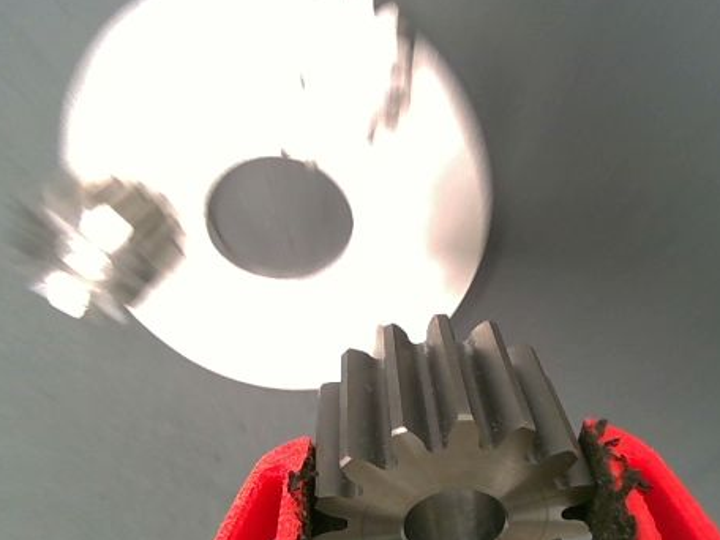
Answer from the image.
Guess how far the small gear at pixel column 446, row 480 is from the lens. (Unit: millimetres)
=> Roughly 82 mm.
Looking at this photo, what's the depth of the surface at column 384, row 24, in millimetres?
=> Roughly 180 mm.
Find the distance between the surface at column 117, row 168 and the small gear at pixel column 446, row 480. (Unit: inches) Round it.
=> Roughly 6 in.
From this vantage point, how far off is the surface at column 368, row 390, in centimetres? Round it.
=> Roughly 9 cm.
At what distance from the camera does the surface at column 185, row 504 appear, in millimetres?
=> Roughly 275 mm.
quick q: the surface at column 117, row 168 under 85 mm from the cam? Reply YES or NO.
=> NO.
